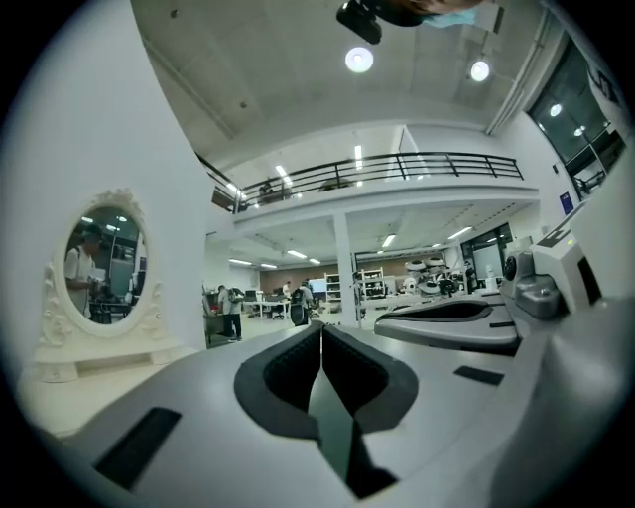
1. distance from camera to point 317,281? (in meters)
5.862 m
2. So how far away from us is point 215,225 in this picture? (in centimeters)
273.5 cm
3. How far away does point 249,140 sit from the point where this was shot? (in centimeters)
350.9 cm
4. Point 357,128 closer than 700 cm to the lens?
yes
